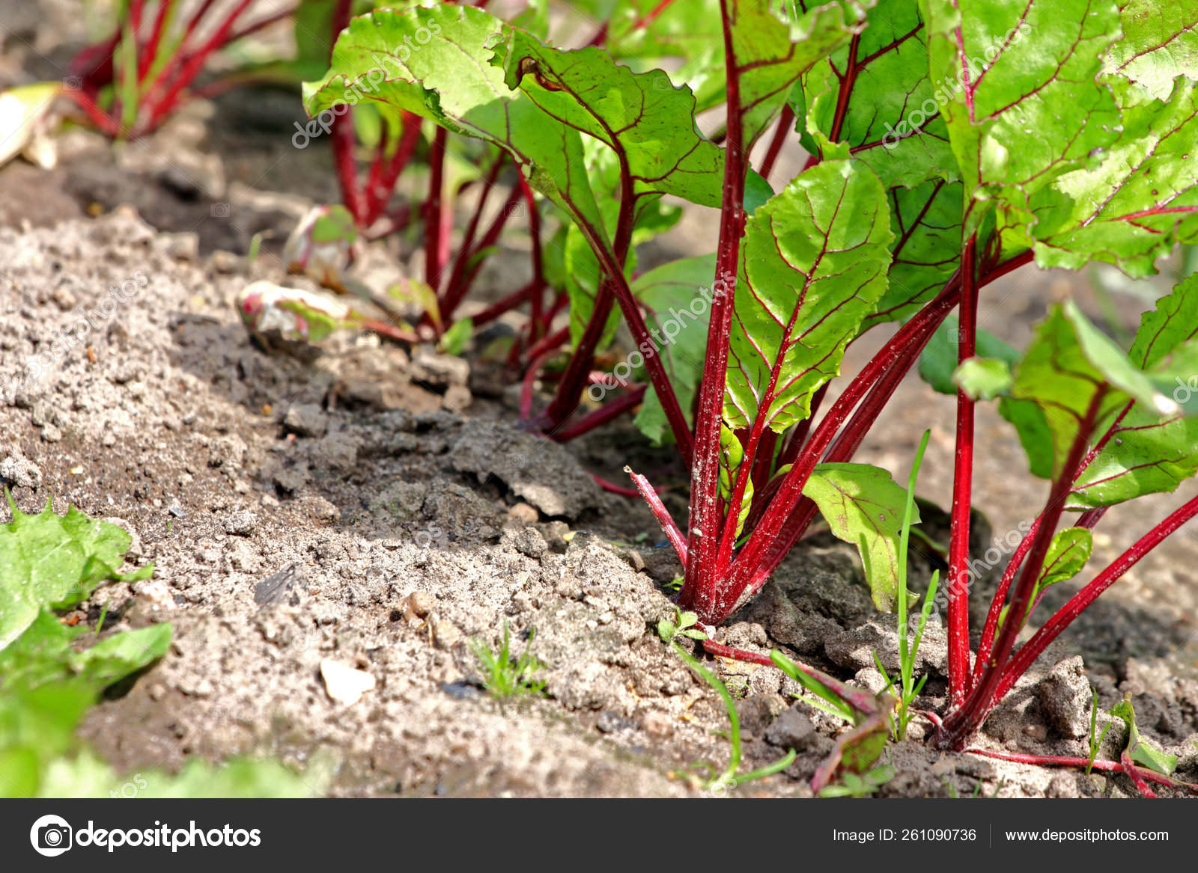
<question>How long is the crinkled green leaf located at (806, 290) in actual size (cm)?</question>
<answer>7.9</answer>
<question>Sanity check: how long is the small green sprout located at (904, 636) really (cm)?</question>
<answer>8.4</answer>
<question>Quick one: depth of the crinkled green leaf located at (806, 290) (cm)?</question>
<answer>37.7</answer>
